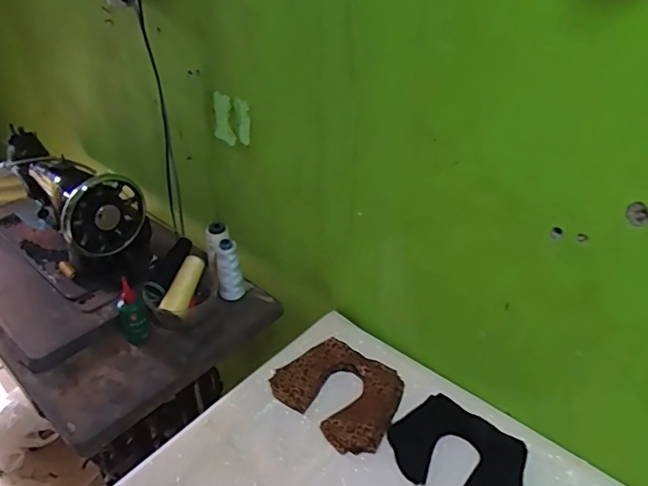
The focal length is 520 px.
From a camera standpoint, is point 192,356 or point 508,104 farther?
point 192,356

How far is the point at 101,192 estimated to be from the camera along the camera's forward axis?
2.600 ft

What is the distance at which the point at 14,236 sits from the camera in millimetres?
1002

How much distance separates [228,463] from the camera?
25.50 inches

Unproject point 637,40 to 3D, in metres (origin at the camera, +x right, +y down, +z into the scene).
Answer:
(0.253, -0.164, 0.439)

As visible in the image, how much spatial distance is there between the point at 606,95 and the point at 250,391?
0.55 m

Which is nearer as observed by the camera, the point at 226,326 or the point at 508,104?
the point at 508,104

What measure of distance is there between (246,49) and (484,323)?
505mm

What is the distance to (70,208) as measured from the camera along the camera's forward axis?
0.76 meters

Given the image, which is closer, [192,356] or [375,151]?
[375,151]

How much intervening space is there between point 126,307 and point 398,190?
0.45m

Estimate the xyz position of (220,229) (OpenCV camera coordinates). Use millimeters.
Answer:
(-178, -24, 882)

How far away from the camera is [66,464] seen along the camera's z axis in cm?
138.5

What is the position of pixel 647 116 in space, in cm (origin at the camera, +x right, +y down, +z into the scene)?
(27.1, -10.7, 45.7)

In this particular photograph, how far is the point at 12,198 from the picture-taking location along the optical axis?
44.27 inches

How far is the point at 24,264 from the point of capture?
0.93 m

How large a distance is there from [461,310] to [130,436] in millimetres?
786

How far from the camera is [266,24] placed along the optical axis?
2.322 feet

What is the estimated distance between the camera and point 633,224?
50.5 centimetres

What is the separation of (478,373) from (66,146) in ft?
4.45

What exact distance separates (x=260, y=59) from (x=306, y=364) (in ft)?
1.46

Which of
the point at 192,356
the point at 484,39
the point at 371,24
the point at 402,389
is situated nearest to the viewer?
the point at 484,39

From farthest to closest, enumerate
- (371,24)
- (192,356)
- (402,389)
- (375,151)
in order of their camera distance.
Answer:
(192,356), (402,389), (375,151), (371,24)
